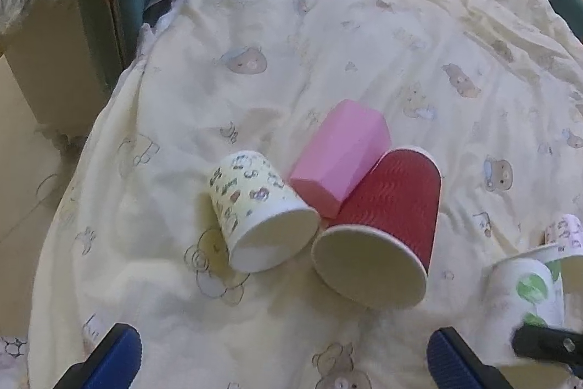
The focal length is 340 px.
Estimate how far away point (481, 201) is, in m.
0.330
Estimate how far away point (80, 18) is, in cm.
33.1
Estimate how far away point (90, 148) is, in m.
0.241
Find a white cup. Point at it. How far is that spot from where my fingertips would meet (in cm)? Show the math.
Where the fingertips would meet: at (282, 320), depth ≈ 13.1 cm
White cup: at (267, 224), depth ≈ 21.5 cm
Ahead = object depth − fingertip depth = 21.5 − 13.1 = 8.4 cm
Right of the fingertips ≈ -1.0 cm
Down from the fingertips ≈ -3.9 cm
Distance = √(ahead² + right² + down²) = √(8.4² + (-1.0)² + (-3.9)²) = 9.3 cm
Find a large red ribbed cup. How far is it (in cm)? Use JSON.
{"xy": [370, 254], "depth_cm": 21.3}
